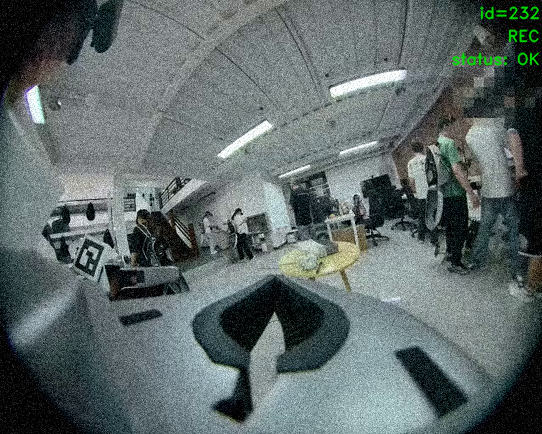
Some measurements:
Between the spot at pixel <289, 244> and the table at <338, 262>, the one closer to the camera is the table at <338, 262>.
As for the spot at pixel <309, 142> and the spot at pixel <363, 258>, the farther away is the spot at pixel <309, 142>.
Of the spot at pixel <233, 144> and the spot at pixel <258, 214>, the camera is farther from the spot at pixel <258, 214>.
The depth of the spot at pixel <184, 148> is 2.25 metres.
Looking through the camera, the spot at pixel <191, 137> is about 2.00 metres away.
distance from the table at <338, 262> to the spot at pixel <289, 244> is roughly 3.91 metres
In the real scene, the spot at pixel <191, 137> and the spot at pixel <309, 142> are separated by 3.03 metres, point to point.
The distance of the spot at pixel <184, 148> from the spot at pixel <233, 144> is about 1.20 metres.
